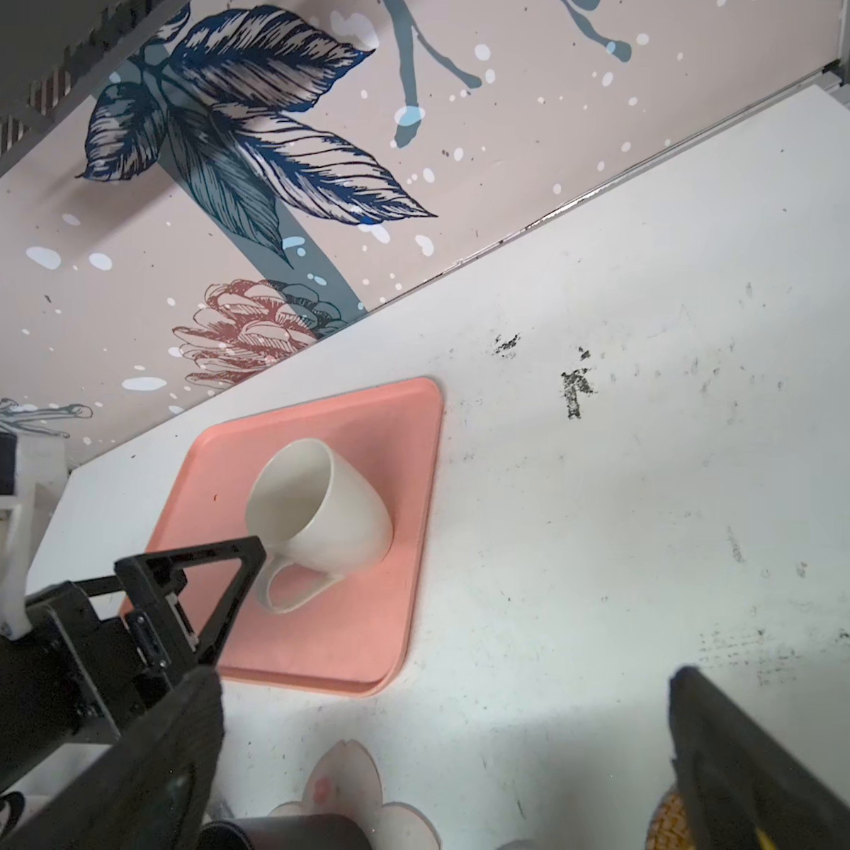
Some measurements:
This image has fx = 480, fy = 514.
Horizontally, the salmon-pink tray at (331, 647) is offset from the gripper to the left.
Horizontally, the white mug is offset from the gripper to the left.
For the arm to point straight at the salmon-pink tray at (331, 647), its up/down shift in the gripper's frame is 24.3 cm down.
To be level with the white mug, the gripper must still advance 21.1 cm.
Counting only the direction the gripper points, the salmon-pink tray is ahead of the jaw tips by 20.7 cm.
